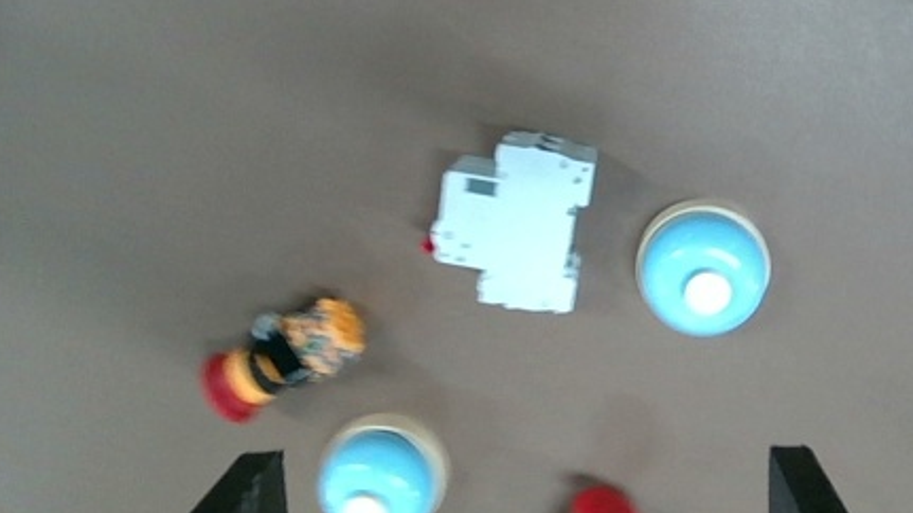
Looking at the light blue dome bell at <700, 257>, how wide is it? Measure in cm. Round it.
about 6 centimeters

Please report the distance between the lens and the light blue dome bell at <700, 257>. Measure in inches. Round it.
about 15 inches

